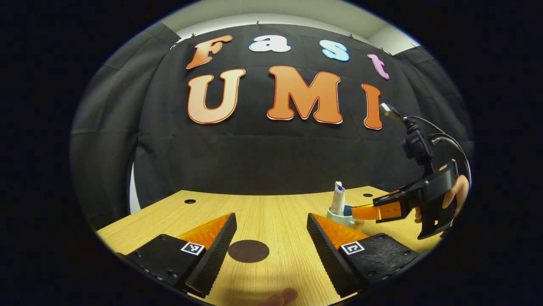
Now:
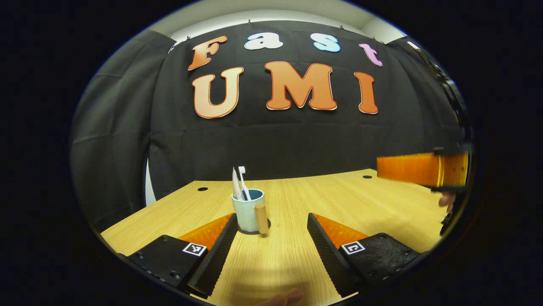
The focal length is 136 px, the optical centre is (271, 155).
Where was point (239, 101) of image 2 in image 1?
[237, 107]
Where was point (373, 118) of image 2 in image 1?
[377, 134]
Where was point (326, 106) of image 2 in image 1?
[331, 120]
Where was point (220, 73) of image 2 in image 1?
[219, 74]
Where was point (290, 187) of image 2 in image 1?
[287, 206]
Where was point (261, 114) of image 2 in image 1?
[260, 123]
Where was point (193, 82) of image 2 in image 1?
[190, 82]
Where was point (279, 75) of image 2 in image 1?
[284, 81]
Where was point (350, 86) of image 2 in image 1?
[357, 99]
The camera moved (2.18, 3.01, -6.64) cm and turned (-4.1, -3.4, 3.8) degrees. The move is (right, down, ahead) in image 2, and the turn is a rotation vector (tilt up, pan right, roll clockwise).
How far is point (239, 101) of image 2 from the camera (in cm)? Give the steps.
In image 1: (237, 107)
Lens distortion: too large to triangulate
Depth by eye: about 62.6 cm
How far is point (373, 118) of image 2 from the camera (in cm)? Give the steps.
In image 1: (377, 134)
Lens distortion: too large to triangulate
Depth by eye: about 63.7 cm
